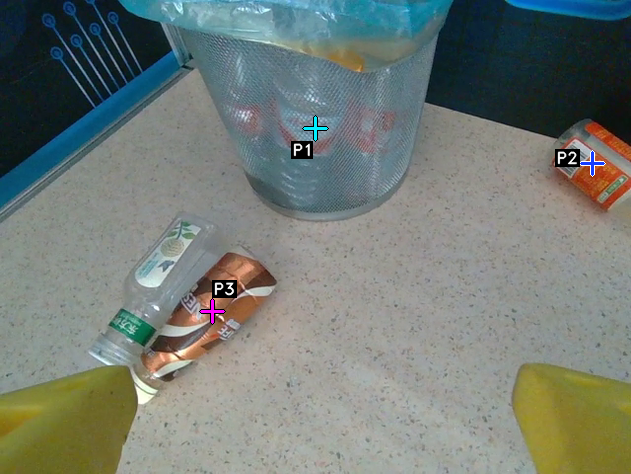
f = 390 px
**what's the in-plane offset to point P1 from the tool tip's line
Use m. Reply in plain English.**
Needs 0.004 m left and 0.011 m up to point at point P1.

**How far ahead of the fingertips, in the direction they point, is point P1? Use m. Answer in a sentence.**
That'd be 0.278 m.

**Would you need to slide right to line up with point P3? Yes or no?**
no

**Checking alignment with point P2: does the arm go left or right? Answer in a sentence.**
I'd say right.

